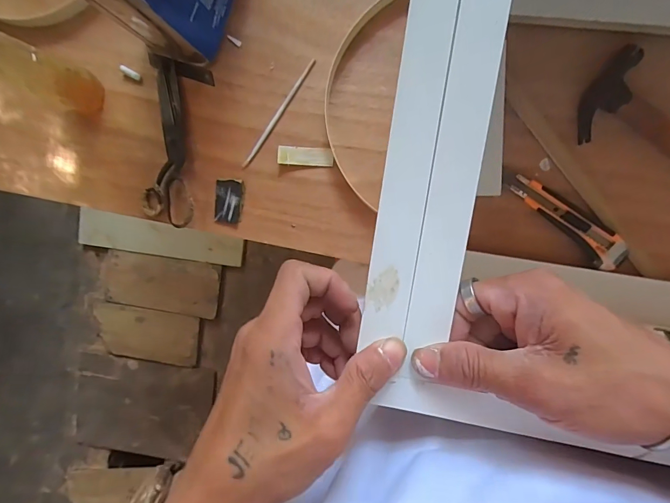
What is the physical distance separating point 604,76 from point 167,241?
1.14 metres

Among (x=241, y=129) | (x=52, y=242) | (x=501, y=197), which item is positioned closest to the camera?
(x=501, y=197)

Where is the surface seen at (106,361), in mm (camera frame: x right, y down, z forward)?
(-777, 375, 1329)

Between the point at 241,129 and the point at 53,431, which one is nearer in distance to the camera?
the point at 241,129

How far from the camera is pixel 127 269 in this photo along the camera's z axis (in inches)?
49.95

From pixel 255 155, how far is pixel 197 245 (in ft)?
2.60

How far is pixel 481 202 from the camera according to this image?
471mm

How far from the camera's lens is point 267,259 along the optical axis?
127.3cm

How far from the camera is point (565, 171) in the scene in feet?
1.53

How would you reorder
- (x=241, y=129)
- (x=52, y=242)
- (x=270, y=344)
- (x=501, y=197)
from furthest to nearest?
(x=52, y=242) → (x=241, y=129) → (x=501, y=197) → (x=270, y=344)

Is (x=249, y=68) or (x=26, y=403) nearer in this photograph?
(x=249, y=68)

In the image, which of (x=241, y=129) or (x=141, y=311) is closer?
(x=241, y=129)

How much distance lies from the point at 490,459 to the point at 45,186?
63.9 centimetres

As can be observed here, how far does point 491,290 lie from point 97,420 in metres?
1.70

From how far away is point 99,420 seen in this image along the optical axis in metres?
1.45

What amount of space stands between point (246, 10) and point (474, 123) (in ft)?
1.44

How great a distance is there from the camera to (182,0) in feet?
1.36

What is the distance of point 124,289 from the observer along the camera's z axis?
129.8 cm

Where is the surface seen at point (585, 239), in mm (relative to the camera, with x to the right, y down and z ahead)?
(291, -14, 453)

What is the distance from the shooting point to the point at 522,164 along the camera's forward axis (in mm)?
478

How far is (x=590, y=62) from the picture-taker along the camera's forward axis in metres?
0.44

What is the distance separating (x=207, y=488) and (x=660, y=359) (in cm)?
19.2

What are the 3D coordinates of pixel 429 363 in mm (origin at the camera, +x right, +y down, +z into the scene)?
(46, 55, 193)
